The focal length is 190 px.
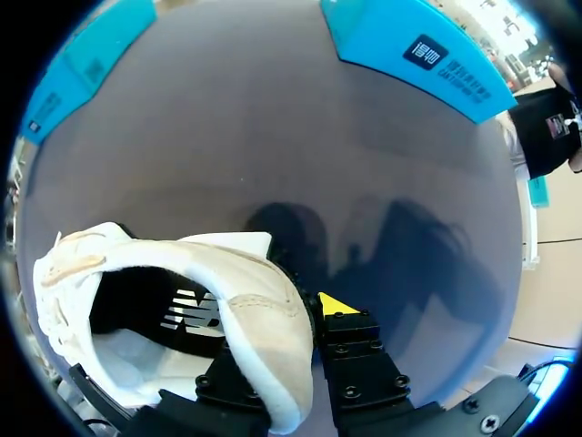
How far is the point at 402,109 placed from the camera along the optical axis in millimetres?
196

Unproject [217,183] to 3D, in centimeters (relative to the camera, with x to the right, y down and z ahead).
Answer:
(-7.1, -3.4, 14.5)

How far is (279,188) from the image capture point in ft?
0.51

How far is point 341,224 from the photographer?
0.537ft

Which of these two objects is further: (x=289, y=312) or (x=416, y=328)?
(x=416, y=328)

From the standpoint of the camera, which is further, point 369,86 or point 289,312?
point 369,86

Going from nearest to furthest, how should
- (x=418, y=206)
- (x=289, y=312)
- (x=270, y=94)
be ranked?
(x=289, y=312)
(x=270, y=94)
(x=418, y=206)

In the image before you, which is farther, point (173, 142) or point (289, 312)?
point (173, 142)

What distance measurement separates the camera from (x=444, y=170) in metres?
0.20

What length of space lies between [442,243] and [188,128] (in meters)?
0.31

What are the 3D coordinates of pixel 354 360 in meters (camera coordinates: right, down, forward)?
(0.021, 0.055, 0.062)

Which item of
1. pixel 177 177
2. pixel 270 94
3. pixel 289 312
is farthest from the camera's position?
pixel 270 94

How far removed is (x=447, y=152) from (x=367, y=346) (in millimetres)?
281

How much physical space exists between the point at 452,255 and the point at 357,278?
5.88 inches

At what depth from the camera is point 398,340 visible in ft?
0.55

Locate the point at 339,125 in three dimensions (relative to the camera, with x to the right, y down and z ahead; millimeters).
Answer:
(36, -100, 173)

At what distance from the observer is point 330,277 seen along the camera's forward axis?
0.520 ft

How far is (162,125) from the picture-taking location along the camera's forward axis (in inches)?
5.36

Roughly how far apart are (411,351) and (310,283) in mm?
169

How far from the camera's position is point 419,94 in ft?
0.69

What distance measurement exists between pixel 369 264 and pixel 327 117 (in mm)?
149

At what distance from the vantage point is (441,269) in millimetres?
187

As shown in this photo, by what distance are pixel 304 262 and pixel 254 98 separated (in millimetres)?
165
